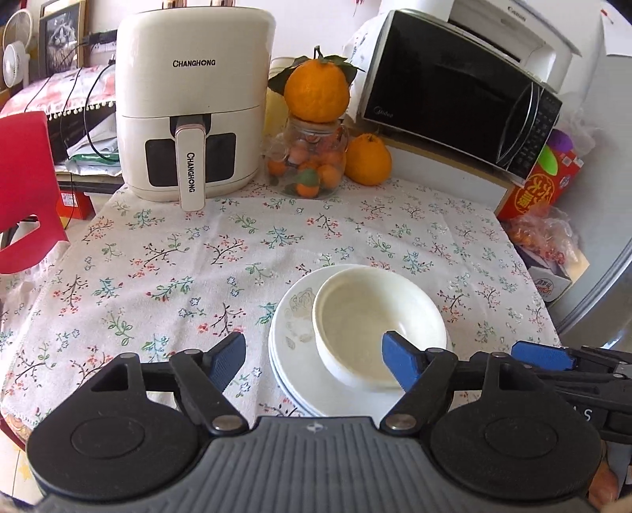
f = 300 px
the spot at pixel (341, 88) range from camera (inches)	13.9
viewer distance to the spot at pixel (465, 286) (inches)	16.0
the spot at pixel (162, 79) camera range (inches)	10.3
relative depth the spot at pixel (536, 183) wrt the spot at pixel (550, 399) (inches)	25.3
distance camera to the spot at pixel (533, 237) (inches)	27.2
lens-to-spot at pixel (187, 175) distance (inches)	12.4
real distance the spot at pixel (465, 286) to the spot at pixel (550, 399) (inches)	15.4
